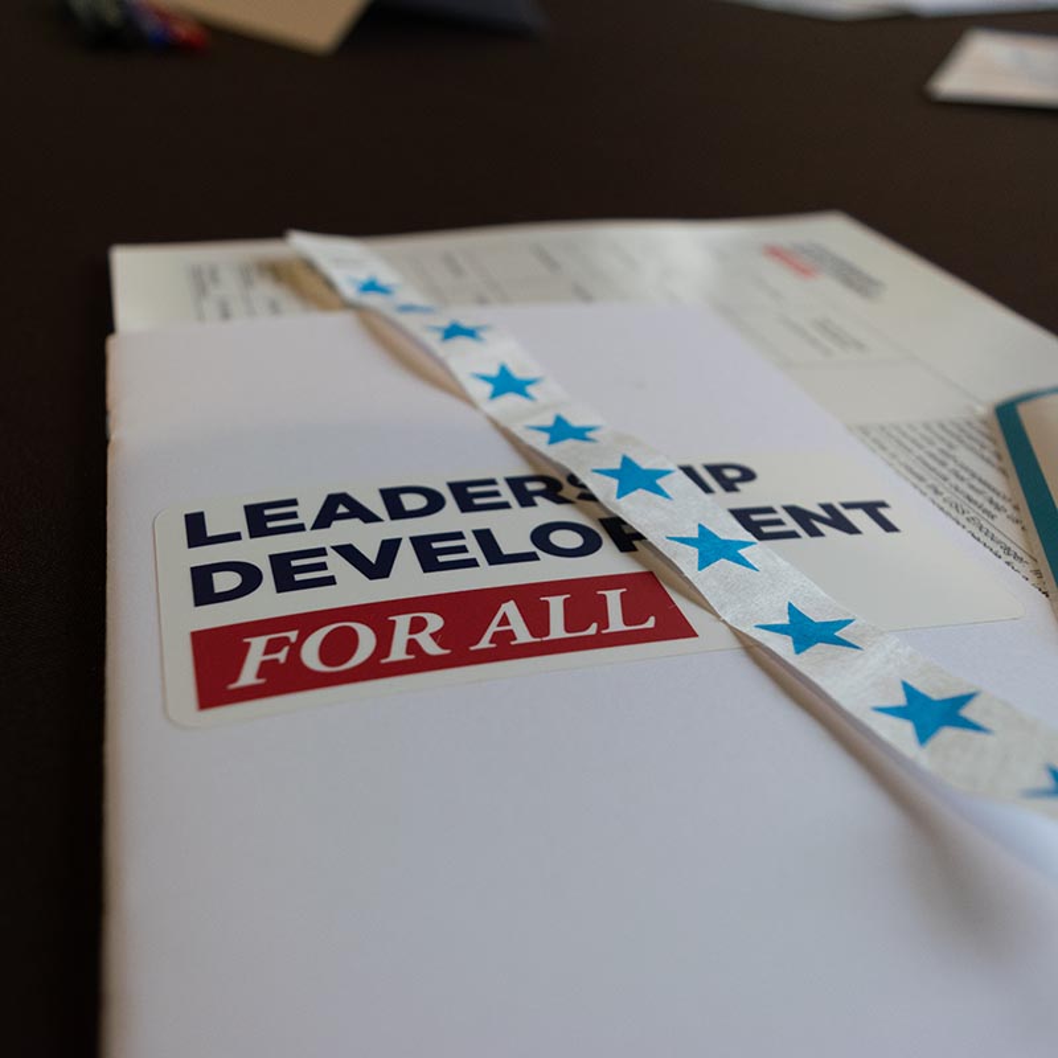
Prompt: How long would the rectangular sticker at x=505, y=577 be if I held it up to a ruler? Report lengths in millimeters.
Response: I make the rectangular sticker at x=505, y=577 about 130 millimeters.

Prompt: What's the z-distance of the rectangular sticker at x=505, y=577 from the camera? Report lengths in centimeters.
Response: I'd say 29.1 centimeters.

